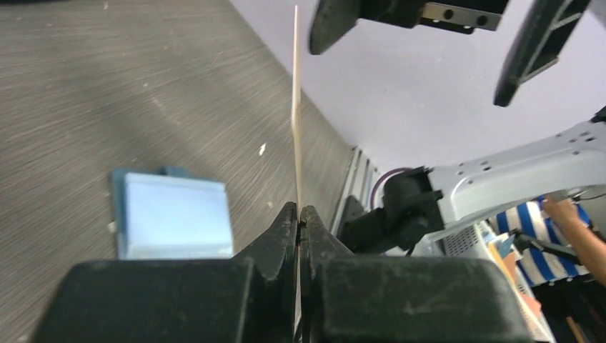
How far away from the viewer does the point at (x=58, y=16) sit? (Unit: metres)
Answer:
About 0.292 metres from the camera.
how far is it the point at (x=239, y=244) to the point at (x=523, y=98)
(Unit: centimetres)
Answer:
Estimated: 60.3 centimetres.
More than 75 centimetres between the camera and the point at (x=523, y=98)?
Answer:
No.
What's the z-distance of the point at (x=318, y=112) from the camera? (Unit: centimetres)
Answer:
Depth: 67.2 centimetres.
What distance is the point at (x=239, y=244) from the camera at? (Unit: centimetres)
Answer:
That's 31.6 centimetres.
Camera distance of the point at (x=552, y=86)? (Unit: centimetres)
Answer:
The point at (x=552, y=86) sits about 56.5 centimetres away.
